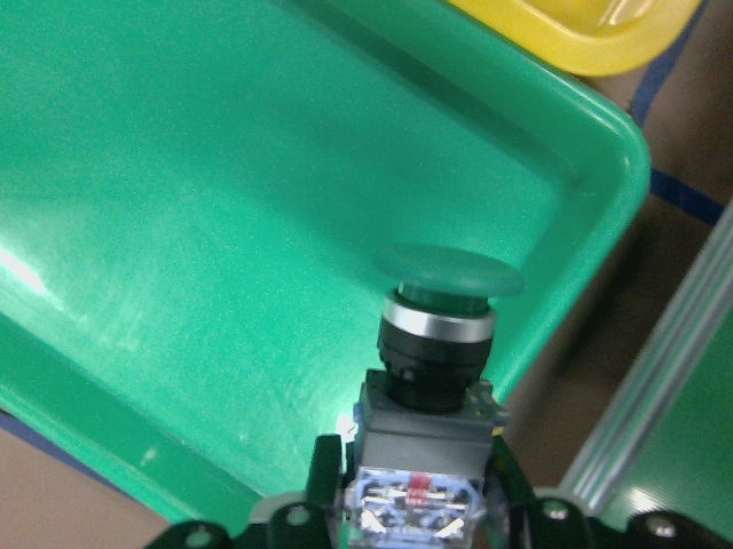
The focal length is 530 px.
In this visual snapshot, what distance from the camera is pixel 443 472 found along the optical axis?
0.132 m

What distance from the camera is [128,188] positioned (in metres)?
0.249

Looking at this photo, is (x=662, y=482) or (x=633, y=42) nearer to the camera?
(x=662, y=482)

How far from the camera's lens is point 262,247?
0.248m

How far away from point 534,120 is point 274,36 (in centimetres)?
12.2

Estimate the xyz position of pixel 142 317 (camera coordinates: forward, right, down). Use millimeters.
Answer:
(254, -111, 22)

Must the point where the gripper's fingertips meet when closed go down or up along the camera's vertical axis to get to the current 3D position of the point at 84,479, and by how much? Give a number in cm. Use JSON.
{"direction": "down", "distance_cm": 4.5}

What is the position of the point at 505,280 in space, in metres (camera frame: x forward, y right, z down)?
(0.140, 0.035, 0.003)

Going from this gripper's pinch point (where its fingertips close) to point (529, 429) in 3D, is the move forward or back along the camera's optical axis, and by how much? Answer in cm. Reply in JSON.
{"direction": "forward", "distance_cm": 8.9}

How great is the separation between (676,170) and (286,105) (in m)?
0.177

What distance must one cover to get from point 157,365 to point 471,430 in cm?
17.9

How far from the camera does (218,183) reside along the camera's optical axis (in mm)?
247

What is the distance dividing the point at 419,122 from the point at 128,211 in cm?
14.2

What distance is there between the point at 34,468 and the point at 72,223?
0.127 m

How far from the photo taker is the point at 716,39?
0.230 metres

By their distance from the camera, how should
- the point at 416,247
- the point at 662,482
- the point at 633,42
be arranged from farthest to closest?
the point at 633,42 > the point at 662,482 > the point at 416,247

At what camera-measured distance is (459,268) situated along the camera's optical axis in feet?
0.457

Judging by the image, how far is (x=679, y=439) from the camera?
0.176 metres

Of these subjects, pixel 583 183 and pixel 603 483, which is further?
pixel 583 183

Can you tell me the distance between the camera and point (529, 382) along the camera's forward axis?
24.7 centimetres

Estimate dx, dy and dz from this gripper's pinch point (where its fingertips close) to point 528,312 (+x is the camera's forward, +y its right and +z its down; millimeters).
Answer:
(64, 55, -42)

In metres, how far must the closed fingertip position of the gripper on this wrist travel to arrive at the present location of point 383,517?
0.028

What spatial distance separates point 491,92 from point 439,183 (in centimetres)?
4.5

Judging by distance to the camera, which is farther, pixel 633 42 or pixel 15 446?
pixel 15 446

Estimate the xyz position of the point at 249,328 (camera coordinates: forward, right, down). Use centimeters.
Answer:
(25.2, -5.9, 2.7)

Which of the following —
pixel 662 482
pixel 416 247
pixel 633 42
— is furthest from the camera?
pixel 633 42

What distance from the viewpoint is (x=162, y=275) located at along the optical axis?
0.827 ft
